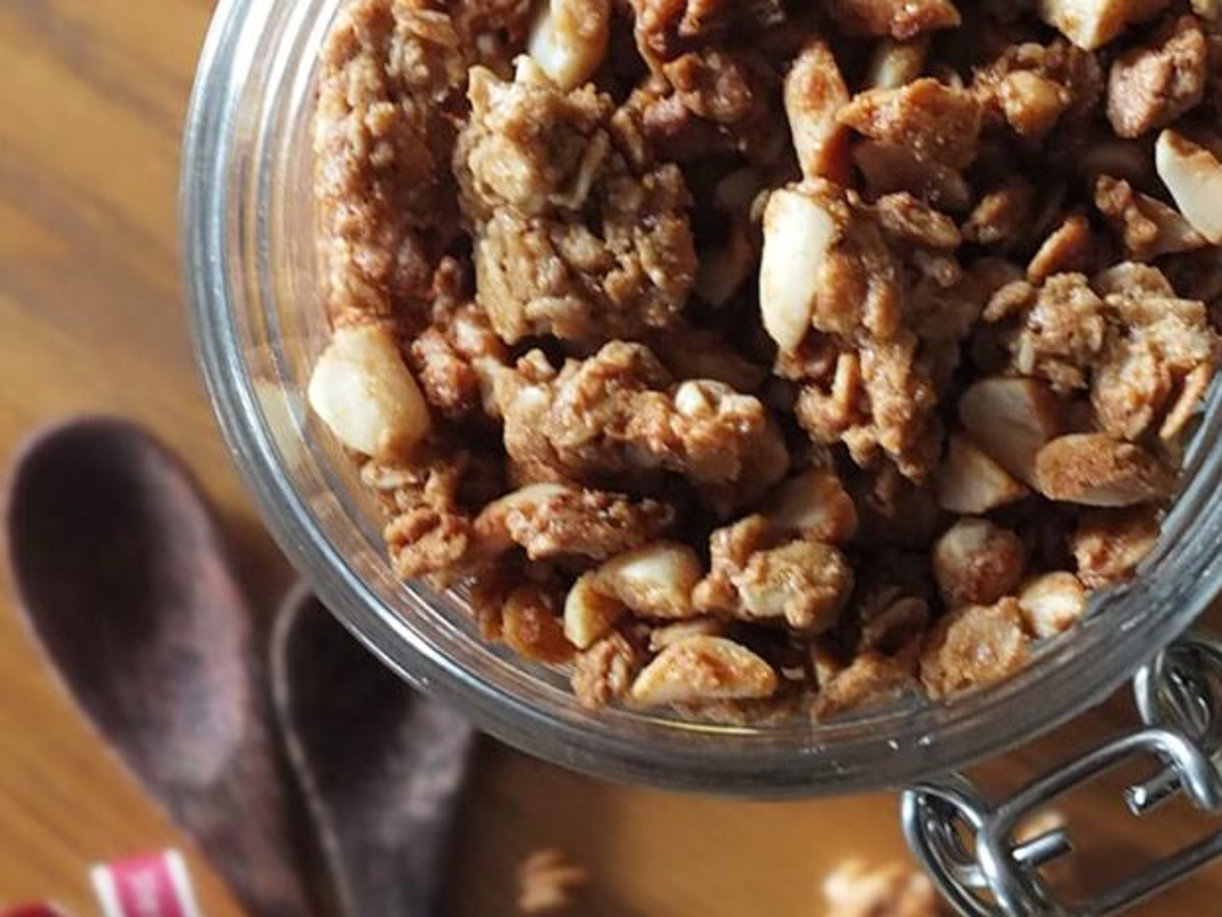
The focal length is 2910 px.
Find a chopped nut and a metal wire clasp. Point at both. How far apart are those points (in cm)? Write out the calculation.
Chopped nut: at (572, 521), depth ~ 24.2 cm
Metal wire clasp: at (1177, 764), depth ~ 25.9 cm
Offset in the image plane ~ 5.8 cm
Depth offset = 25.9 - 24.2 = 1.7 cm
Straight-line distance = sqrt(offset in the image plane**2 + depth offset**2) = sqrt(5.8**2 + 1.7**2) = 6.0 cm
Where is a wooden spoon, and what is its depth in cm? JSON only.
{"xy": [371, 799], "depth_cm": 30.1}
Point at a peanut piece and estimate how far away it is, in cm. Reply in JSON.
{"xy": [367, 391], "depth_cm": 24.8}
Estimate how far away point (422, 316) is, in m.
0.255
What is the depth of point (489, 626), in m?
0.252
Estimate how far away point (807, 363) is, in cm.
24.6
